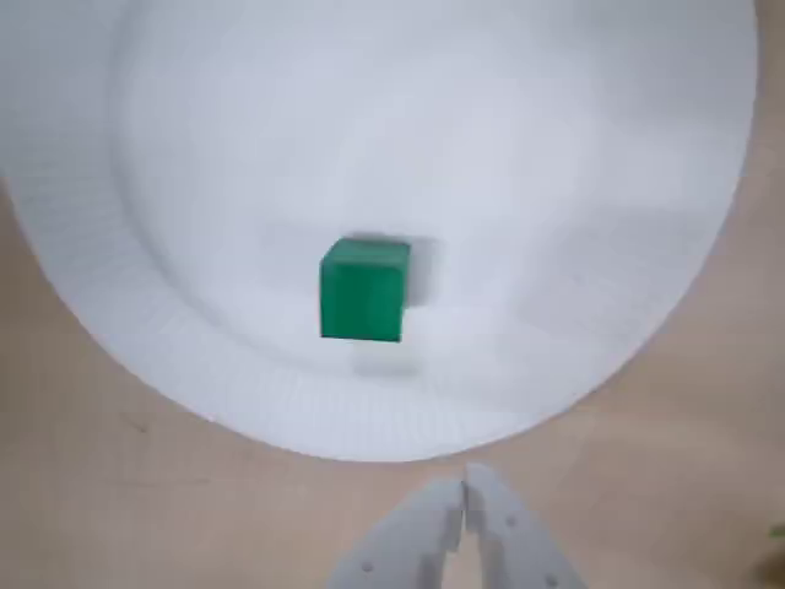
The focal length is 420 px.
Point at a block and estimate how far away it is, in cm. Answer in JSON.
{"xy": [363, 273], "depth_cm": 9.7}
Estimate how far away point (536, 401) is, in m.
0.128
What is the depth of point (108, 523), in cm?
17.4
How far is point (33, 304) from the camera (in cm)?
13.9
